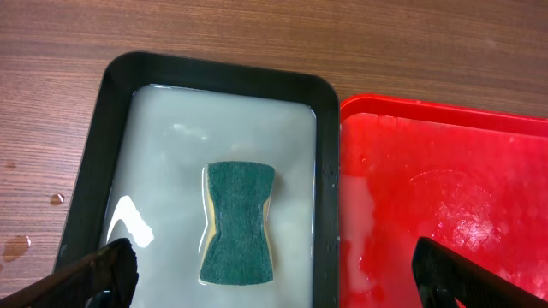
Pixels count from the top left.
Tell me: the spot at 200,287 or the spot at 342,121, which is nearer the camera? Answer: the spot at 200,287
